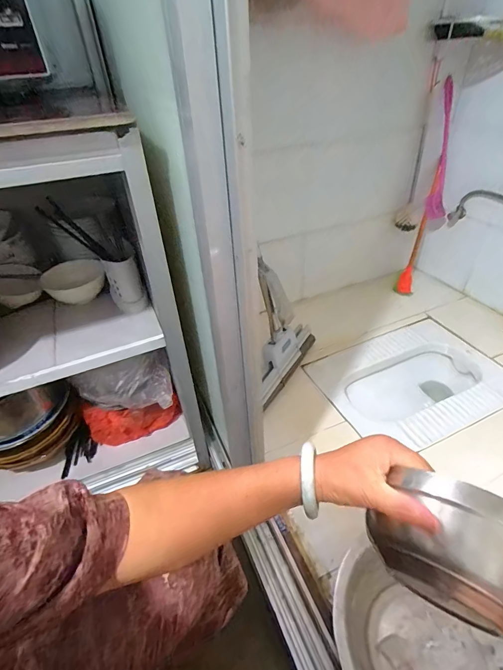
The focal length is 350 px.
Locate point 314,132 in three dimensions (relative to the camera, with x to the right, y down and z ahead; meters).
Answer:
(0.184, -0.598, 1.036)

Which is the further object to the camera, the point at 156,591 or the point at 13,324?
the point at 13,324

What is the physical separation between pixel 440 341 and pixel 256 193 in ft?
2.663

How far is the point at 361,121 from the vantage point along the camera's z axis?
1080mm

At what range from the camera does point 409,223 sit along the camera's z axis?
135.5cm

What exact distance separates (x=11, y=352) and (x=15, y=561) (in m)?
0.599

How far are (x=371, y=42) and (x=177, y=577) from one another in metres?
1.202

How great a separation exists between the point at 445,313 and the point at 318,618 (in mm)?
1118

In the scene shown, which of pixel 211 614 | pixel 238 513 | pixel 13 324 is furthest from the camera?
pixel 13 324

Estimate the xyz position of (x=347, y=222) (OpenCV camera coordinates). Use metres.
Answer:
(0.363, -0.427, 1.329)

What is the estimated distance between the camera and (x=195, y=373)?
2.506 ft

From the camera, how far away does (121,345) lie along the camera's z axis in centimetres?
71.8

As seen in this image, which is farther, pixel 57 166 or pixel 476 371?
pixel 476 371

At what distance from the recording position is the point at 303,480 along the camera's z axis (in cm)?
34.4

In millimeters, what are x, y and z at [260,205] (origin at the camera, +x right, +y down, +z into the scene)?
(30, -429, 1161)

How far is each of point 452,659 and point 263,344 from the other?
74.9 centimetres

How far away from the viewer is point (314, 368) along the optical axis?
1182mm

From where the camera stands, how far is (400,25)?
0.925 m

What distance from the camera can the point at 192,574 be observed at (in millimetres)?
385

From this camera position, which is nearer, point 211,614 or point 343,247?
point 211,614

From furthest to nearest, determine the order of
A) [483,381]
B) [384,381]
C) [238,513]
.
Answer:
[384,381] → [483,381] → [238,513]

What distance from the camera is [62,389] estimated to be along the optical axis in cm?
83.9

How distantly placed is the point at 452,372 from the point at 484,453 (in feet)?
1.135
